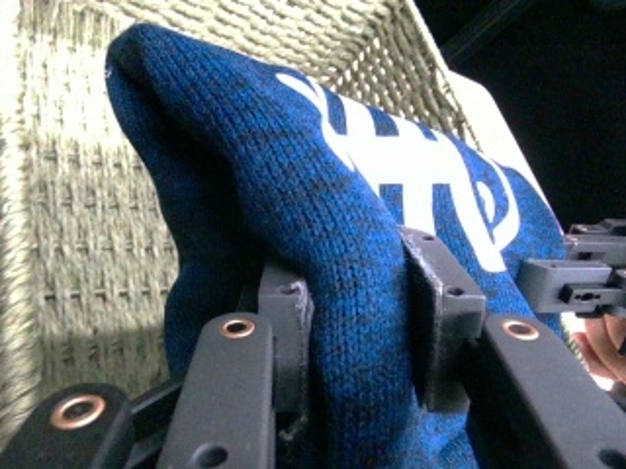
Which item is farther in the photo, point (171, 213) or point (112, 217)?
point (112, 217)

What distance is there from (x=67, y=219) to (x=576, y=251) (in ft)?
0.85

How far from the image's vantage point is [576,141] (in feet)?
4.55

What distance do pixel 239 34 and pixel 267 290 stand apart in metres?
0.30

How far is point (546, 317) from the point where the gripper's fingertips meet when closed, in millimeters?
138

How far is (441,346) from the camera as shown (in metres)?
0.07

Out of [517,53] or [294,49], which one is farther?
[517,53]

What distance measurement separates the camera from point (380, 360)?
7.8 cm

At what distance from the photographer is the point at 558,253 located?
0.21 metres

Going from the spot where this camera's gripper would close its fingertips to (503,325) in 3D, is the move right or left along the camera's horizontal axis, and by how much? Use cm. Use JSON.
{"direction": "right", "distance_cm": 2.2}

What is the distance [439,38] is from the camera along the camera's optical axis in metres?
1.70

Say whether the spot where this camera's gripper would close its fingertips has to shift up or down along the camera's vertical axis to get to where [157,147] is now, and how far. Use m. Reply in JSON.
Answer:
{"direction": "up", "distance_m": 0.026}

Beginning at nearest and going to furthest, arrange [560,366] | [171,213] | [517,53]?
1. [560,366]
2. [171,213]
3. [517,53]

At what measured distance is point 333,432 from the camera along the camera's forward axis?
7.7cm

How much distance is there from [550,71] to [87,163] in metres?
1.63

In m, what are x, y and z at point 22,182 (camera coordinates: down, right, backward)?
(-0.012, -0.066, -0.096)

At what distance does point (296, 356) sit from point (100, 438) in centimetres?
3.4

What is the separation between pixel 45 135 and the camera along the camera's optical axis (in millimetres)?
223

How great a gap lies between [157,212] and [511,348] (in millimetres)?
217

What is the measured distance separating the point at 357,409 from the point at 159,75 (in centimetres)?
7.4

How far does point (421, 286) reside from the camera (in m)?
0.08

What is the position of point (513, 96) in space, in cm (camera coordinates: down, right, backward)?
(-50.7, 73.6, -154.9)

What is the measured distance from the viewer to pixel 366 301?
0.08 metres

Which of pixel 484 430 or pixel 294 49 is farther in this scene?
pixel 294 49

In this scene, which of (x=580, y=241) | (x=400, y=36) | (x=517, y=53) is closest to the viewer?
(x=580, y=241)

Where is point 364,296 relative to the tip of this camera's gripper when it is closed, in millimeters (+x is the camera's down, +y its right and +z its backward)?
(4, -1, 34)

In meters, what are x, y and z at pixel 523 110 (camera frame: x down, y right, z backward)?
(-0.448, 0.758, -1.520)
